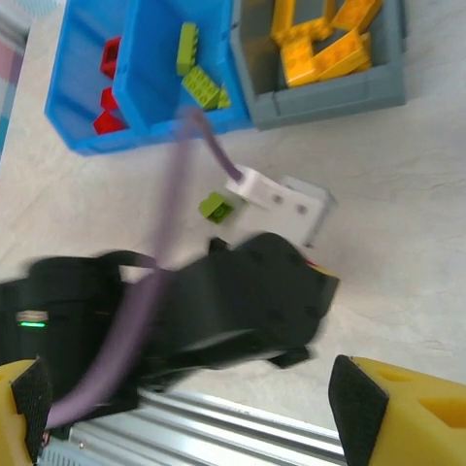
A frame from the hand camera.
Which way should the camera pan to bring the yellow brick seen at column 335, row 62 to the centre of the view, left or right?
right
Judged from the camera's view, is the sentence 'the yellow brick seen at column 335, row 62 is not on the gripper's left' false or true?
true
